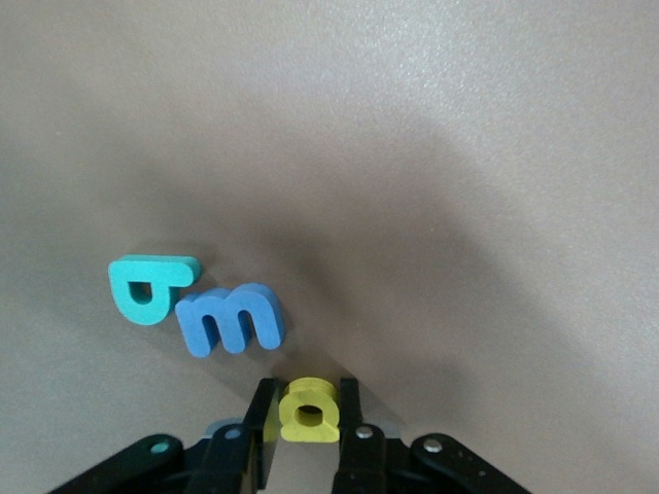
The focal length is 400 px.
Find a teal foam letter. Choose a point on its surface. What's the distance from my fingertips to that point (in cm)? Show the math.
Where the fingertips would meet: at (307, 402), depth ~ 16.4 cm
Teal foam letter: at (166, 273), depth ~ 14.0 cm
Forward = object depth - fingertip depth = 14.0 - 16.4 = -2.4 cm
Right of the fingertips ~ -4.8 cm
Down from the fingertips ~ -5.5 cm
Total distance = sqrt(forward**2 + right**2 + down**2) = sqrt((-2.4)**2 + (-4.8)**2 + (-5.5)**2) = 7.7 cm
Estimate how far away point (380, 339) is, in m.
0.15
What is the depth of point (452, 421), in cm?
15.8
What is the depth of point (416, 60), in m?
0.12
